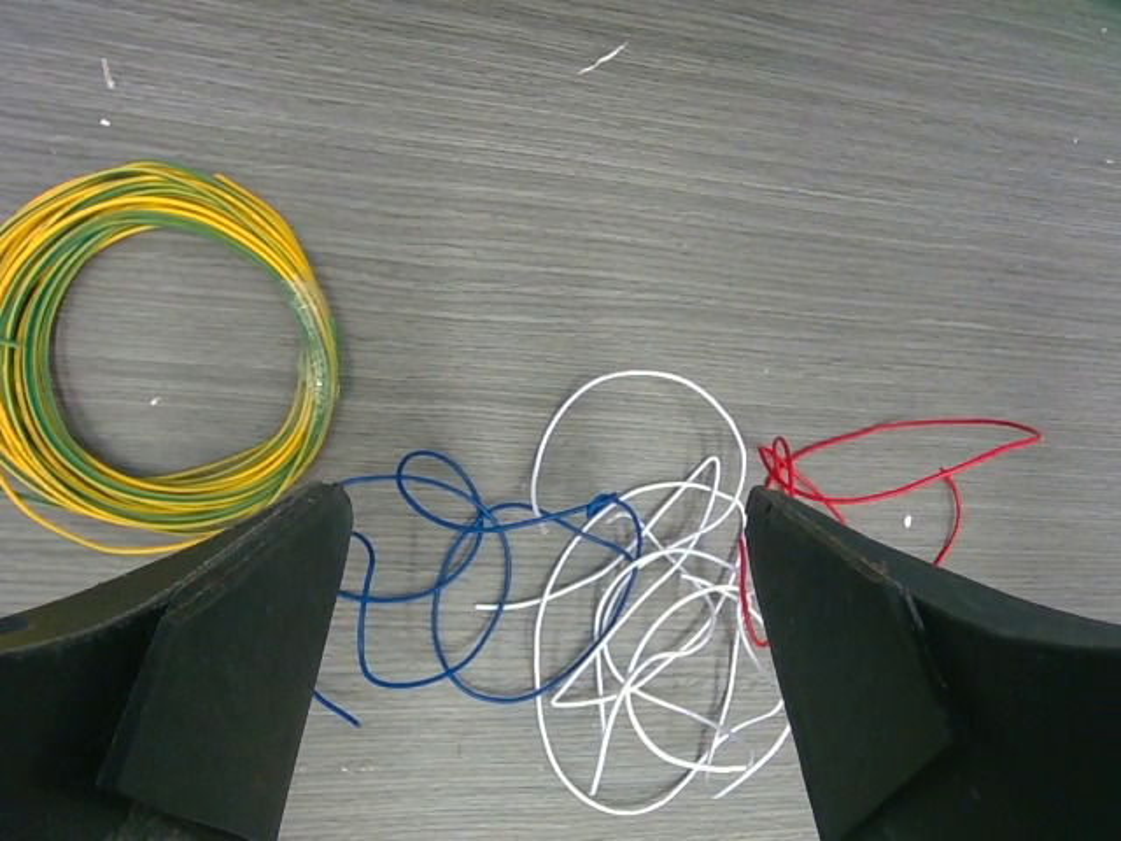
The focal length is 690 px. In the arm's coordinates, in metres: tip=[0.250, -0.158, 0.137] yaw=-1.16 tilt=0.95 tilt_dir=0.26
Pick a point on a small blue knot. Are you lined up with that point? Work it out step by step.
Small blue knot: pixel (605, 500)
Spot straight below the gripper: (485, 489)
Gap right in the picture ≈ 0.047 m
Gap up in the picture ≈ -0.004 m
Picture right, in the arm's axes = (cos(yaw), sin(yaw)) = (cos(-1.16), sin(-1.16)) = (0.399, -0.917)
Picture up, in the arm's axes = (-sin(yaw), cos(yaw)) = (0.917, 0.399)
Move = gap right · picture right + gap up · picture up = 0.047 · (0.399, -0.917) + (-0.004) · (0.917, 0.399) = (0.015, -0.045) m
New position = tip + move = (0.250, -0.158) + (0.015, -0.045) = (0.265, -0.203) m
Distance to move = √(0.015² + (-0.045)²) = 0.047 m
Lined up (within 0.02 m)? 0.047 ≥ 0.02, so no
